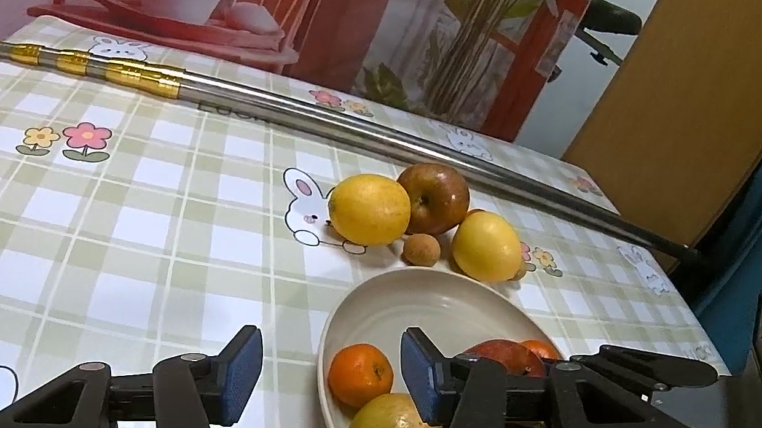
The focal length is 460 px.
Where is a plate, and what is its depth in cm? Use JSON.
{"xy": [458, 313], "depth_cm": 32.6}
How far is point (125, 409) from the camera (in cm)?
8.8
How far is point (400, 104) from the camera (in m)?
0.852
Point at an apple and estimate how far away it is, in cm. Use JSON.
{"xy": [437, 191], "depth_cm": 36.4}
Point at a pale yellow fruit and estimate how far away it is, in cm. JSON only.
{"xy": [369, 210], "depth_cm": 32.8}
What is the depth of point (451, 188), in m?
0.365
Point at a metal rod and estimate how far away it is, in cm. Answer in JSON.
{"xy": [161, 80], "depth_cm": 41.1}
